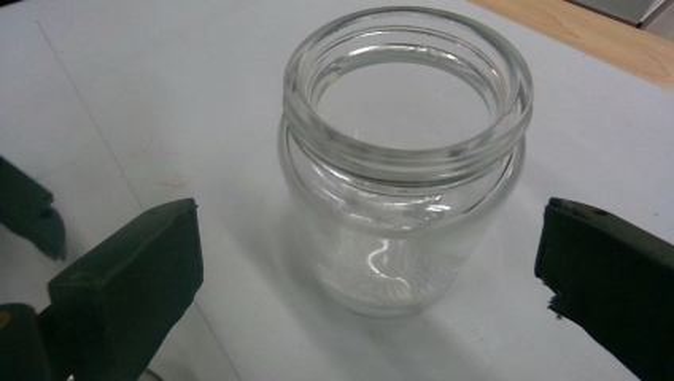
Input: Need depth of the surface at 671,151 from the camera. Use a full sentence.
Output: The depth of the surface at 671,151 is 191mm.
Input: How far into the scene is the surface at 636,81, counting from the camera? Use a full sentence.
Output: The range from the camera to the surface at 636,81 is 223mm.
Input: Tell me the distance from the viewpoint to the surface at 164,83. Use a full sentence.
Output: Seen from the camera, the surface at 164,83 lies at a depth of 250mm.
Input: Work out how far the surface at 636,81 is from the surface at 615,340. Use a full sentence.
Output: The distance from the surface at 636,81 to the surface at 615,340 is 230mm.
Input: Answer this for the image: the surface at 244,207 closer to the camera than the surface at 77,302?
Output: no
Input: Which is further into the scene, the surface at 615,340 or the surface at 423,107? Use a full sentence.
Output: Depth comparison of the surface at 615,340 and the surface at 423,107: the farther is the surface at 423,107.
